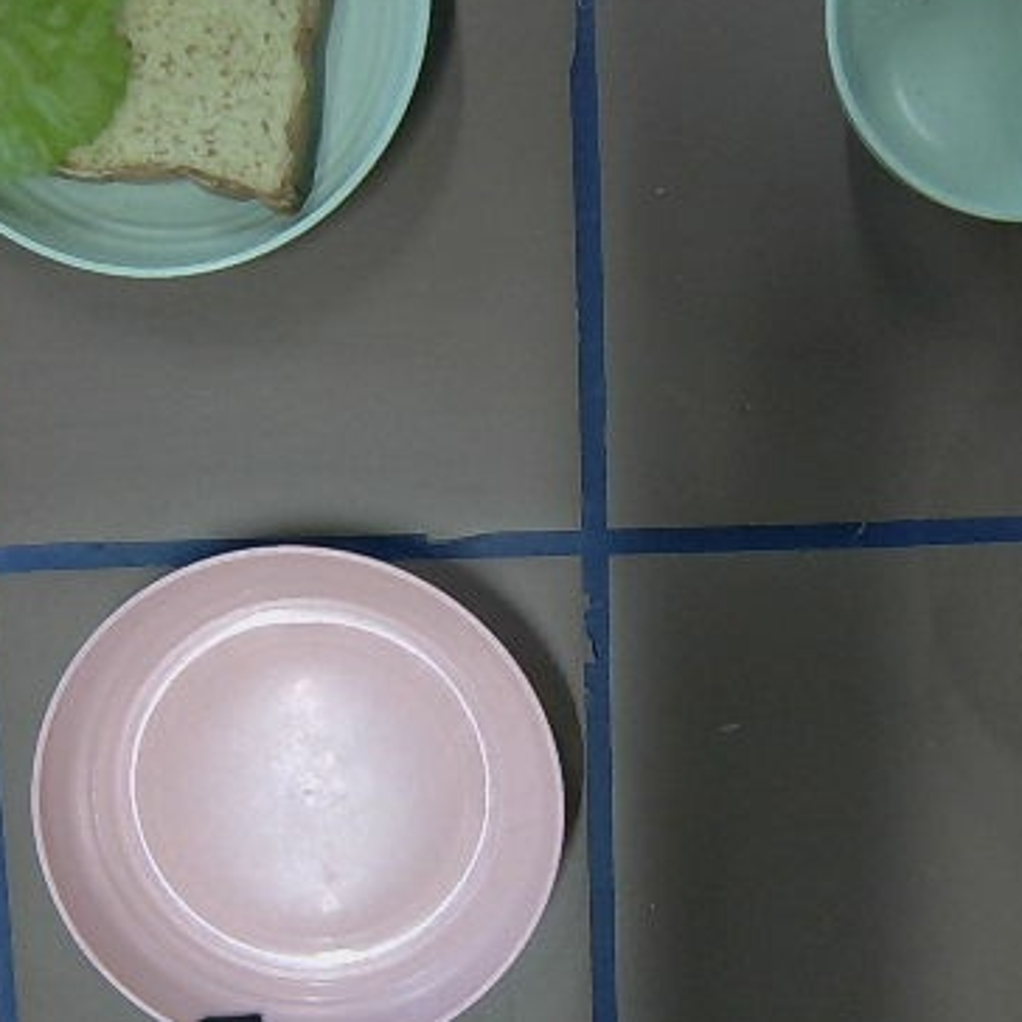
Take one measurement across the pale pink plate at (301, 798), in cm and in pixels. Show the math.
Actual size ≈ 20.5 cm
Edges: (42, 730), (553, 872)
Size in pixels = √((553 − 42)² + (872 − 730)²) = 530 px
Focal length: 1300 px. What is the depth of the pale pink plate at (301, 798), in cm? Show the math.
Distance from the camera = focal length × actual size / size in pixels = 1300 × 20.5 / 530 = 50.3 cm
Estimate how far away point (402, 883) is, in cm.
52.0
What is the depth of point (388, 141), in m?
0.483
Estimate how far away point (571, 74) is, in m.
0.480
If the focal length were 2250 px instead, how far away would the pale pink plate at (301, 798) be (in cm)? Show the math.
Distance from the camera = focal length × actual size / size in pixels = 2250 × 20.5 / 530 = 87.0 cm
